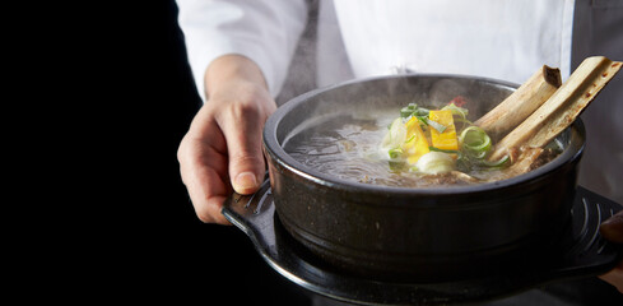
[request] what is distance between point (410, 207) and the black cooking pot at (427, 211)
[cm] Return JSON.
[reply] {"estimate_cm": 0.9}
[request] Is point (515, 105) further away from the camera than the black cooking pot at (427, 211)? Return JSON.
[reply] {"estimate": true}
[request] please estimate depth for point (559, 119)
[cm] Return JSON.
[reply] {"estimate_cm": 51.7}
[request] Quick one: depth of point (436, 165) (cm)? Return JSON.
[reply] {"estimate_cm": 52.1}
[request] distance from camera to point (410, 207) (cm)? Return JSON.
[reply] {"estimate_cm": 45.9}
